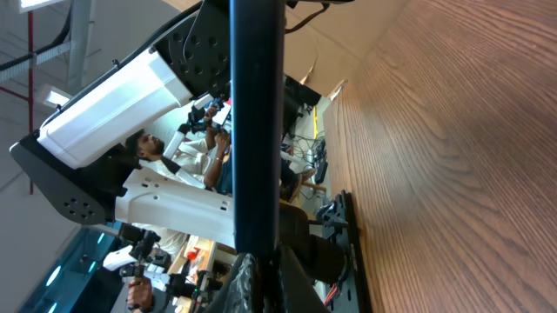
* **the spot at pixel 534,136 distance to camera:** 29.5 centimeters
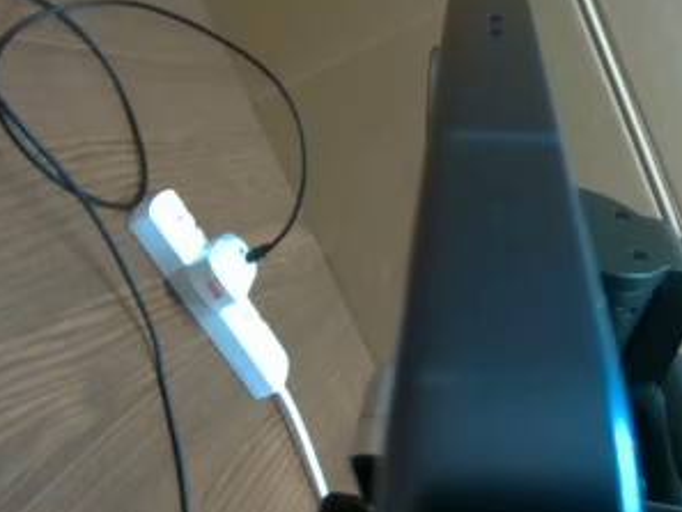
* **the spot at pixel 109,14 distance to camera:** 75.6 centimeters
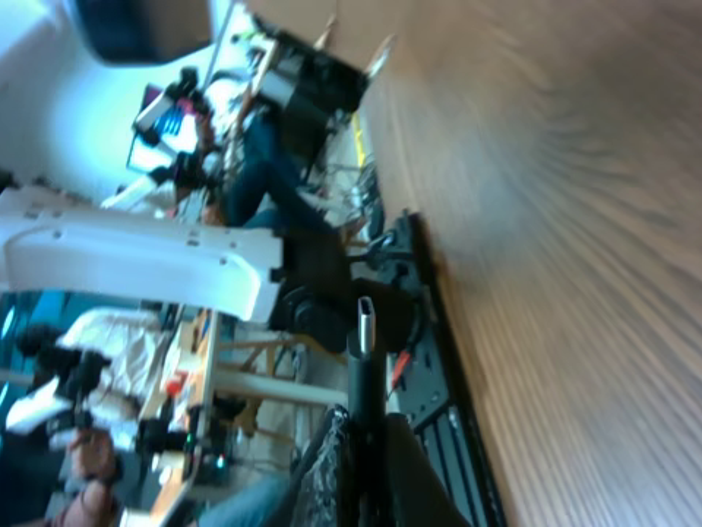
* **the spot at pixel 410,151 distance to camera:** 62.0 centimeters
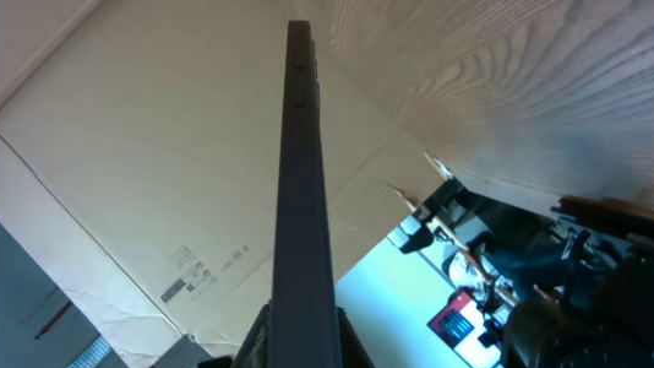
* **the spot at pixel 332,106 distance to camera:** 85.0 centimeters
